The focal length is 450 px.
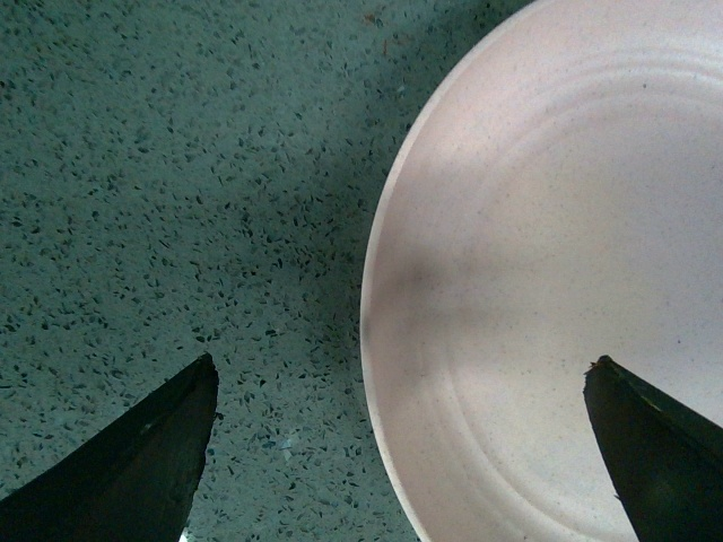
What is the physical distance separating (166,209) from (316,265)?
0.173 feet

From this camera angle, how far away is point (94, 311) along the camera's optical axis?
144 millimetres

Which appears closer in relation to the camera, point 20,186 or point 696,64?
point 20,186

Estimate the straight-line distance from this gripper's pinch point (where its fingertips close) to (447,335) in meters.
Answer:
0.053

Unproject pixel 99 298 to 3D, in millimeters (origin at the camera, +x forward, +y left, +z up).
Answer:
(144, 84, -7)

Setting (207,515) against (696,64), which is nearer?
(207,515)

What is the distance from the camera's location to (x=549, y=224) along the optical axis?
0.512 feet

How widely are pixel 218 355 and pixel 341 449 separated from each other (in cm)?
5.0

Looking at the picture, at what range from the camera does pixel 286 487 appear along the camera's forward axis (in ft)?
0.473

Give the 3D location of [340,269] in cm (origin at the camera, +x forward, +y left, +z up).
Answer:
(15.0, 0.7, 0.3)

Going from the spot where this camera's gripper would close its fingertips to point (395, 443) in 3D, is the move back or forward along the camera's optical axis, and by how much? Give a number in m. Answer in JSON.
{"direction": "forward", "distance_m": 0.023}

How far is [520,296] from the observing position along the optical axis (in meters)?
0.153

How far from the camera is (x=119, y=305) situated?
0.144m

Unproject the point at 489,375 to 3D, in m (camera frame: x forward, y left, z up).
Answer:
(0.151, -0.043, -0.033)

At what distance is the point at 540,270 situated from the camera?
0.507 feet

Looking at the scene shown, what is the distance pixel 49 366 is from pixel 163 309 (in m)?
0.039

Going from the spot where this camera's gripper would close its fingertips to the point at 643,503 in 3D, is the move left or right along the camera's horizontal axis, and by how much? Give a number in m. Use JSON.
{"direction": "right", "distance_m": 0.044}

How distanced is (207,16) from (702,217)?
7.40 inches

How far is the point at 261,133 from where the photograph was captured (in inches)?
5.97

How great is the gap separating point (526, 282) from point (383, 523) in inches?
3.66

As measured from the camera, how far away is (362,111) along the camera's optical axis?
0.509ft

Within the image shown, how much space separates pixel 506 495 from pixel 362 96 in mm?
142

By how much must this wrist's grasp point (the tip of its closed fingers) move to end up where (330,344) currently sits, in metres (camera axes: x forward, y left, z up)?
(0.047, 0.019, -0.001)

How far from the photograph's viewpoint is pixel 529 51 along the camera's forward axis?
0.144m

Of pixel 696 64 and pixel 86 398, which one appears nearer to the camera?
pixel 86 398
